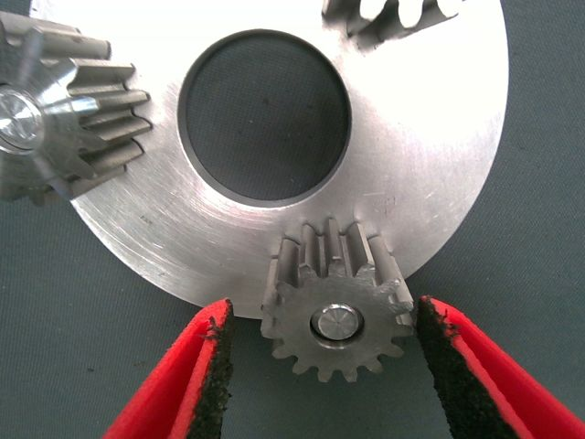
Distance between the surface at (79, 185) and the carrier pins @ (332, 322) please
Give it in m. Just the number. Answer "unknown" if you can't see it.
0.072

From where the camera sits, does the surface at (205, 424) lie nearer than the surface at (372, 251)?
yes

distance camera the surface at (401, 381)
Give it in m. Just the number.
0.147

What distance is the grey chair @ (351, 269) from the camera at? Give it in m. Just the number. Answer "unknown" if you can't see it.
unknown

